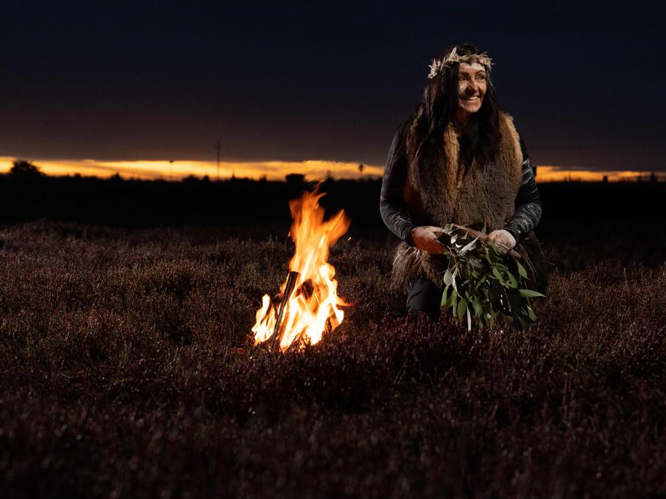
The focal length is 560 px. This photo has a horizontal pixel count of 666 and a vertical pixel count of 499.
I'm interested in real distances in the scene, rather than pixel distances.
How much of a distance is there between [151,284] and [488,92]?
3293 millimetres

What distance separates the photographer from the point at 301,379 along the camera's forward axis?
270 centimetres

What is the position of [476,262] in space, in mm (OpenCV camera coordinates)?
(852, 80, 3412)

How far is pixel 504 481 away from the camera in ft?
5.89

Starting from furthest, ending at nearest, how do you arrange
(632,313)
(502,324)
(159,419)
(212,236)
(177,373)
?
(212,236), (632,313), (502,324), (177,373), (159,419)

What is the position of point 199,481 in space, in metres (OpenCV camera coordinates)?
(-0.39, 0.68, 1.62)

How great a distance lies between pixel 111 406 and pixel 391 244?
6.99m

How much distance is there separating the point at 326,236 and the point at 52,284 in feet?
9.33

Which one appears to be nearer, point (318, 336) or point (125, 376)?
point (125, 376)

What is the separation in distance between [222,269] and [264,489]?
4.70 metres

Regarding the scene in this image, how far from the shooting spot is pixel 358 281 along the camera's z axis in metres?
5.63

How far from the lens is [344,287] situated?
5.33 meters

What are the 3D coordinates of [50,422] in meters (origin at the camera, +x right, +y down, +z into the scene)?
(-1.01, 0.62, 1.95)

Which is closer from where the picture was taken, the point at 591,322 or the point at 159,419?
the point at 159,419

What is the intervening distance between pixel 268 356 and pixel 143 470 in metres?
1.43

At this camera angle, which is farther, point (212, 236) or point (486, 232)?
point (212, 236)

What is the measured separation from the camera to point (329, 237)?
3689 millimetres

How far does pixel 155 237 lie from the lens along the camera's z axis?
30.2 feet

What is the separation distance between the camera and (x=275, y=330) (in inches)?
131

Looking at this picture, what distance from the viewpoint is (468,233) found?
11.6 ft

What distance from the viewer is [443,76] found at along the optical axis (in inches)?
139

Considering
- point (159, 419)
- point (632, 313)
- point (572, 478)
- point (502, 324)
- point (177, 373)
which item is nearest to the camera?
point (572, 478)

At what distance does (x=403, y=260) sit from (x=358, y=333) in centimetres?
60
